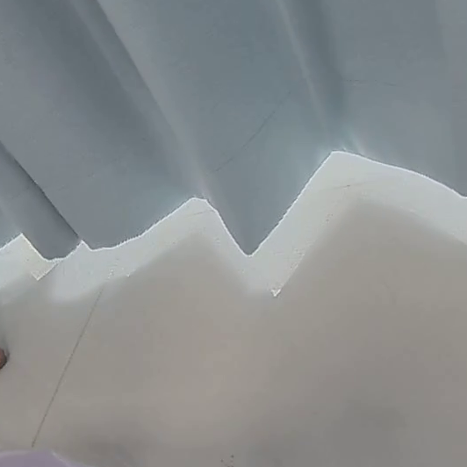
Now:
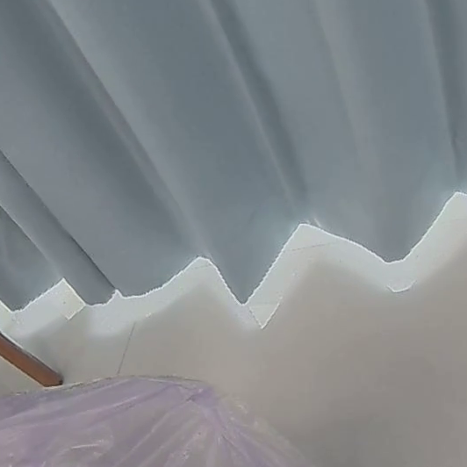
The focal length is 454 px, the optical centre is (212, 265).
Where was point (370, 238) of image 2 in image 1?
[442, 165]
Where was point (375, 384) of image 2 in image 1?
[451, 383]
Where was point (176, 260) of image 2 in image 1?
[160, 198]
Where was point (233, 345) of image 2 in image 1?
[230, 313]
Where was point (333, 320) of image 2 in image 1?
[381, 284]
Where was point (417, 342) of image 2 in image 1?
out of view
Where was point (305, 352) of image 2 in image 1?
[340, 330]
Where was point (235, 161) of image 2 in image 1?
[241, 39]
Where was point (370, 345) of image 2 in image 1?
[441, 322]
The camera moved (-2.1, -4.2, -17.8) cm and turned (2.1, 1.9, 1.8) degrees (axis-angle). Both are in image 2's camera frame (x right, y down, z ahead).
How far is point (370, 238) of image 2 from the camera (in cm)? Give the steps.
In image 1: (442, 165)
Lens distortion: too large to triangulate
Depth ≈ 51.4 cm
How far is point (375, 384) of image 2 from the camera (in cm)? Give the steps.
In image 1: (451, 383)
Lens distortion: too large to triangulate
Depth ≈ 44.9 cm
